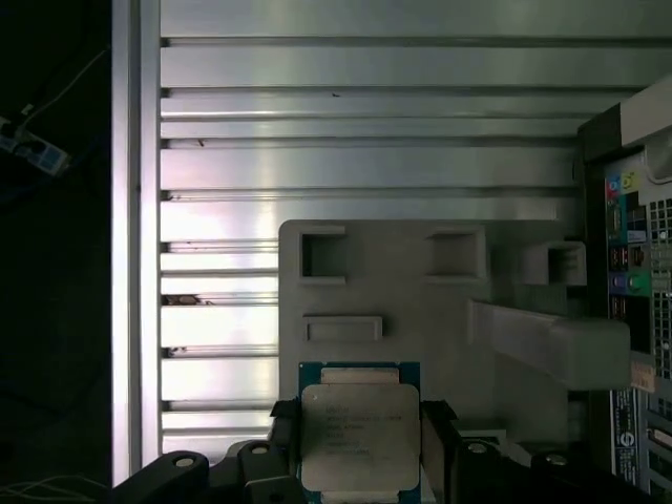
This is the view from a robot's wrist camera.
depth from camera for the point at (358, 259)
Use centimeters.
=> That's 31.1 cm.
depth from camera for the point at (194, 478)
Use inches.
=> 3.8 in.
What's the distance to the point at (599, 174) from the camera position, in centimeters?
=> Maybe 30.5 cm.
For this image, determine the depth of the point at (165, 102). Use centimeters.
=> 31.7 cm.
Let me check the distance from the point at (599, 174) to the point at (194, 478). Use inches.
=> It's about 13.0 in.
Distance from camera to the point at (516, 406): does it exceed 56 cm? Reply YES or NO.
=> NO
